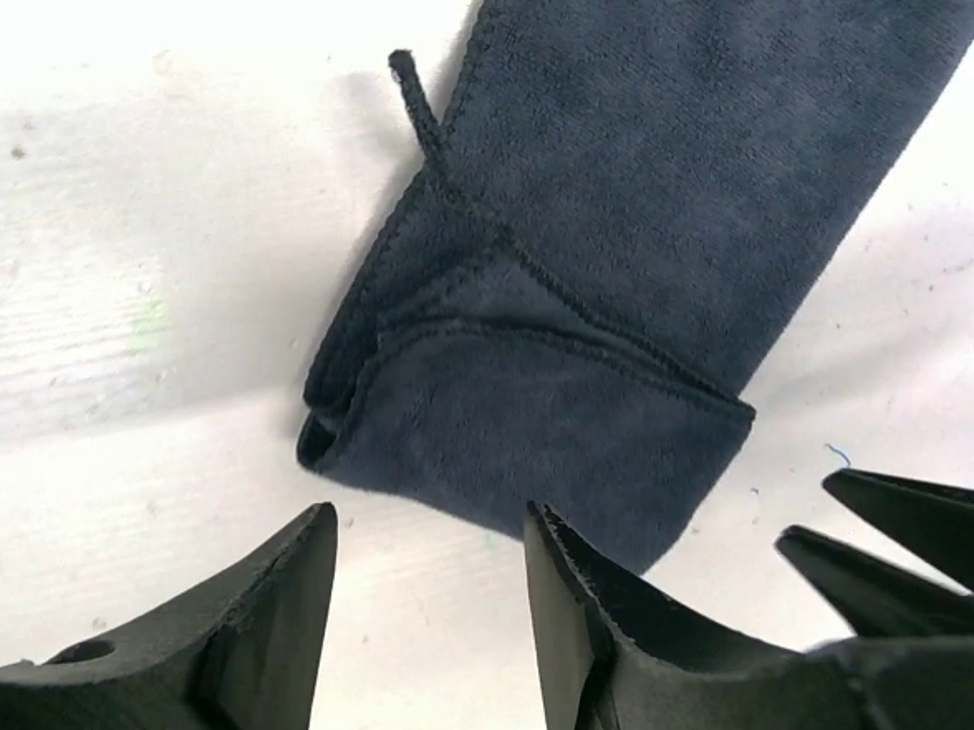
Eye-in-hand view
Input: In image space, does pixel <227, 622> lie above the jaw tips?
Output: No
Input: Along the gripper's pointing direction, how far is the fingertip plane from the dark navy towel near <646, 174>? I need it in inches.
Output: 3.9 inches
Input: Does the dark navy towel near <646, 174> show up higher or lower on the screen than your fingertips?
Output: Higher
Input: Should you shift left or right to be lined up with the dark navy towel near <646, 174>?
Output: Right
